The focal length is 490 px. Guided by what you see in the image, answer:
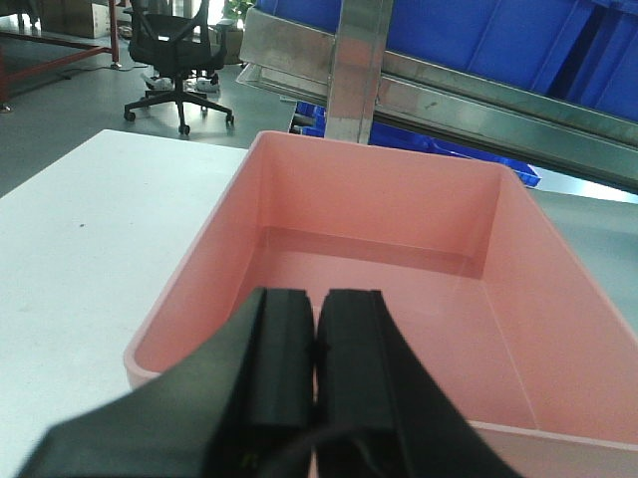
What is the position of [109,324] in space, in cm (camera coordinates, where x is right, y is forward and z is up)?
(-14.8, 37.2, -8.1)

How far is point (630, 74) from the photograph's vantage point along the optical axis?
684mm

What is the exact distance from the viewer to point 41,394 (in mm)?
314

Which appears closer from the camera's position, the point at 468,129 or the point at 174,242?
the point at 174,242

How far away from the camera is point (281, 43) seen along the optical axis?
68.7 centimetres

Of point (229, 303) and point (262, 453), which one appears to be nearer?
point (262, 453)

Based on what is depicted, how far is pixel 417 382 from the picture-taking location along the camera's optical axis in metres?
0.08

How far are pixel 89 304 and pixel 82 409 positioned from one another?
0.10m

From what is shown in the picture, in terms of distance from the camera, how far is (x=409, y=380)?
0.08 meters

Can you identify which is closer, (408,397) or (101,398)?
(408,397)

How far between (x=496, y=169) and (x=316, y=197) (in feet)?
0.56

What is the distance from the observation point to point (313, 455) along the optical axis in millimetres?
79

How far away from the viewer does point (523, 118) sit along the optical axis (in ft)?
2.32

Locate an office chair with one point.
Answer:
(174, 50)

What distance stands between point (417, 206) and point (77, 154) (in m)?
0.43

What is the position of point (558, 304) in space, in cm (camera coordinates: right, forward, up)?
(16.9, 33.3, -5.9)

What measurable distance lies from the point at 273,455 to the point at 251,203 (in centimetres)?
37.2

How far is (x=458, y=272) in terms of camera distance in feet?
1.56

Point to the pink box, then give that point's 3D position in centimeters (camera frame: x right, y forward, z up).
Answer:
(399,229), at (9.4, 49.8, -1.3)

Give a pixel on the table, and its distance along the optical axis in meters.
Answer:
(90, 229), 0.478 meters
